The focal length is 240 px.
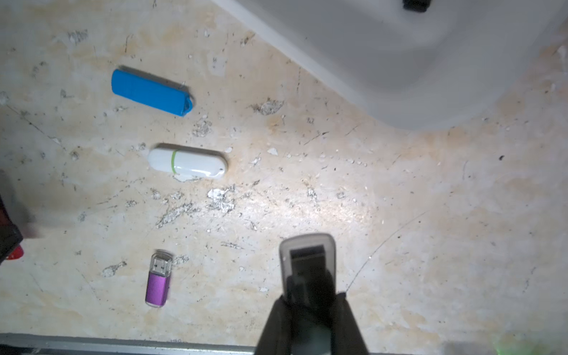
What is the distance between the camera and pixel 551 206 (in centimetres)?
18.2

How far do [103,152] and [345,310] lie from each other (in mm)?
213

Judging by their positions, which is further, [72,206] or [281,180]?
[72,206]

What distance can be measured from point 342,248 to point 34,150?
26.1cm

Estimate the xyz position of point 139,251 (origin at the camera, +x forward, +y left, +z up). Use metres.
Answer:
(0.227, 0.128, -0.062)

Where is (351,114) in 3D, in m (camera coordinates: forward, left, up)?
(0.178, -0.052, 0.044)

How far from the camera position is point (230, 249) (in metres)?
0.218

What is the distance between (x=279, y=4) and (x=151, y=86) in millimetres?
104

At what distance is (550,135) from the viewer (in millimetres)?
168

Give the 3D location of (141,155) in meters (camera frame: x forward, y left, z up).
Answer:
(0.201, 0.112, 0.016)

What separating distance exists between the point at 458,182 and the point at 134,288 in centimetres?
30.1

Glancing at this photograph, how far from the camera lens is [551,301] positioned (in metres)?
0.206

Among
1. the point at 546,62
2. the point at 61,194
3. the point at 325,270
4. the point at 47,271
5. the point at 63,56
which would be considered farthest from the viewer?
the point at 47,271

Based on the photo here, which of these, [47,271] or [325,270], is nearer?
[325,270]

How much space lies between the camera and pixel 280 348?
0.069 m

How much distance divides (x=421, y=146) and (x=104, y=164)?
25.2 cm

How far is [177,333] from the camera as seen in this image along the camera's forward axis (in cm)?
25.1

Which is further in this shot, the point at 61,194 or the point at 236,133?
the point at 61,194

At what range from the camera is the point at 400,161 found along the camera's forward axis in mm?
184

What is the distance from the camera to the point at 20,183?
21.7 cm

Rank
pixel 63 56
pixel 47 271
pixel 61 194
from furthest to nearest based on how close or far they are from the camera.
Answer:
pixel 47 271 → pixel 61 194 → pixel 63 56

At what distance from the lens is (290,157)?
19.1 centimetres

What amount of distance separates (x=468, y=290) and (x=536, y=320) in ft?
0.256
